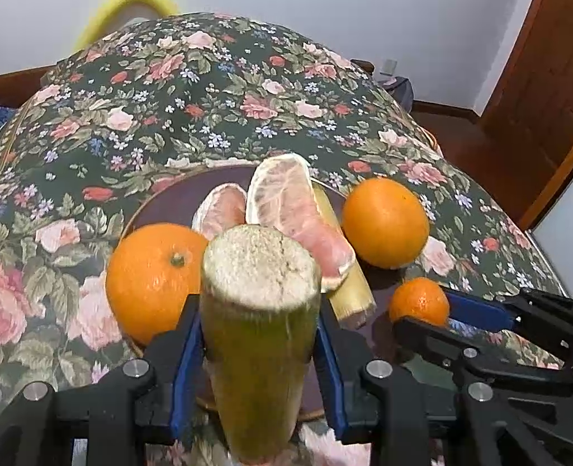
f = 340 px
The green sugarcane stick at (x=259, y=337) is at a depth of 9.1 centimetres.
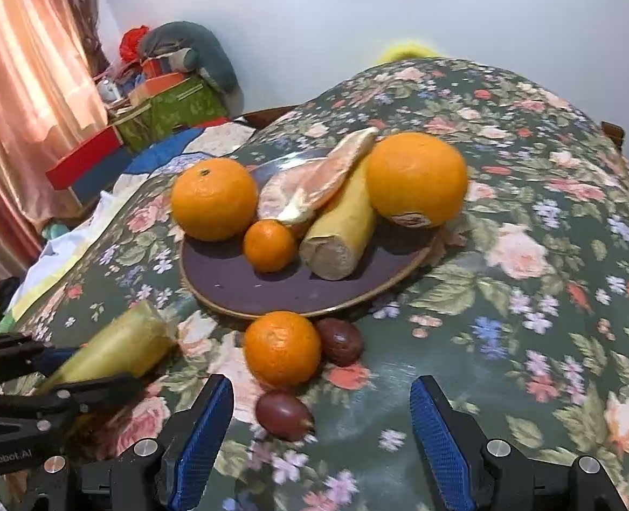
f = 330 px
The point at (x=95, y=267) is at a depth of 27.3 centimetres.
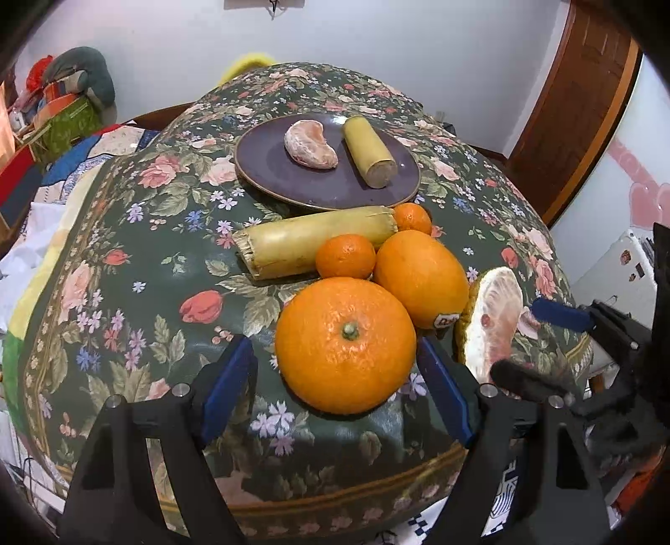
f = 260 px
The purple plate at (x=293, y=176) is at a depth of 23.0 centimetres.
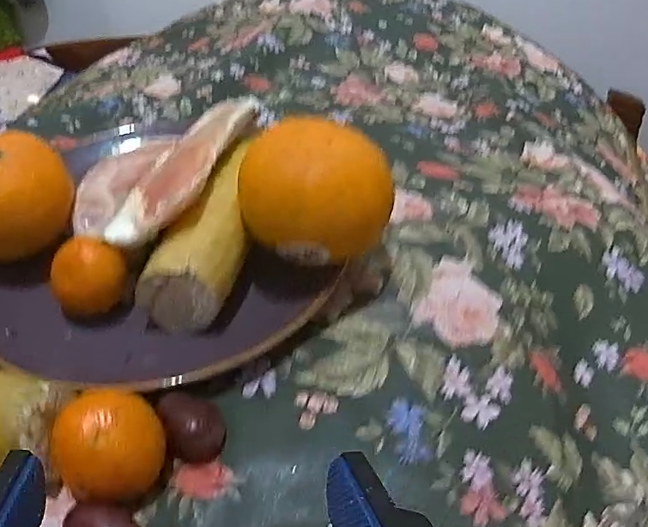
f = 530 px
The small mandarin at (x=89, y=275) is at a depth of 19.7 centimetres.
